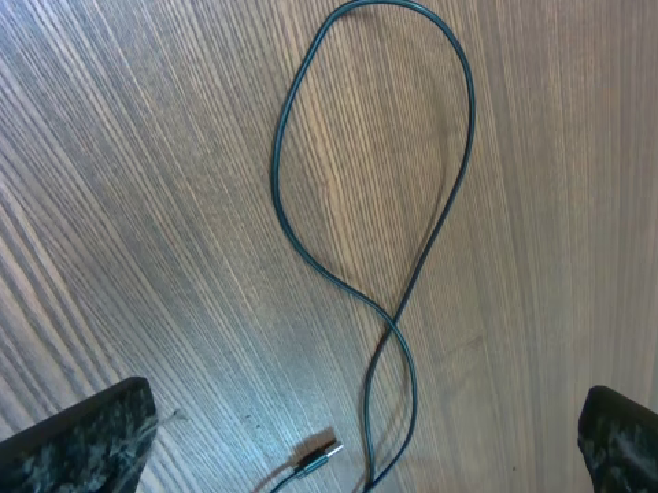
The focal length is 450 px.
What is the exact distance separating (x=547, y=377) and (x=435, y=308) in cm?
19.0

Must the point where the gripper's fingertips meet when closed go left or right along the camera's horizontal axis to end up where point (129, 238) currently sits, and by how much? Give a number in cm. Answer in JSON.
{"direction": "left", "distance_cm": 9.6}

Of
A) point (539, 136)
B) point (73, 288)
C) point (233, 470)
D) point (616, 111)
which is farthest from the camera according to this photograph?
point (616, 111)

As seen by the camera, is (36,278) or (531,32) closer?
(36,278)

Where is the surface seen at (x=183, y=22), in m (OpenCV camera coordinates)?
(-0.059, -0.092, 0.189)

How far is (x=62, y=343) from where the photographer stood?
0.672ft

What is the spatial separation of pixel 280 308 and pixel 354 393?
8.9cm

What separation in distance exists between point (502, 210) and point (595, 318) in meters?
0.21

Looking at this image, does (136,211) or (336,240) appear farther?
(336,240)

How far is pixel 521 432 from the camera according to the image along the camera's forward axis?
416 millimetres

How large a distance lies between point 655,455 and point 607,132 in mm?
353

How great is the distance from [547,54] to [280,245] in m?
0.22

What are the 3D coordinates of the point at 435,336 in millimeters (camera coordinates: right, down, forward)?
(77, 65, 316)

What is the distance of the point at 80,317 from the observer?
20.5 cm

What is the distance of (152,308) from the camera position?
0.22 metres

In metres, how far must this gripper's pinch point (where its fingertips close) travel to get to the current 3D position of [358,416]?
0.23

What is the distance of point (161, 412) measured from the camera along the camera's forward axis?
9.30 inches

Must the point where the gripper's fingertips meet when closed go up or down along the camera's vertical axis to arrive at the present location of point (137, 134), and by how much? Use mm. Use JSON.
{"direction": "up", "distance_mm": 81}

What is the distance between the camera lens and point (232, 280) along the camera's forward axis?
23.2 cm

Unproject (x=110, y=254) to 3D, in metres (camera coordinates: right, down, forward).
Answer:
(-0.094, 0.003, 0.203)

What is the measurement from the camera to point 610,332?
0.45 meters

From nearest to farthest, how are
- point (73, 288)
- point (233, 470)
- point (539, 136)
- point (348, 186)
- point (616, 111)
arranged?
point (73, 288) → point (348, 186) → point (233, 470) → point (539, 136) → point (616, 111)

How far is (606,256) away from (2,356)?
0.45 metres

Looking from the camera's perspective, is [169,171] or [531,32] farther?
[531,32]

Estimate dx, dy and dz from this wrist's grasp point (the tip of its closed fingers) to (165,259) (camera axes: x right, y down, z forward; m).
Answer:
(-0.084, -0.028, 0.120)

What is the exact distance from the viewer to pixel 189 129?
20.2 centimetres

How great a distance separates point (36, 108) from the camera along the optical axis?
17.7 cm
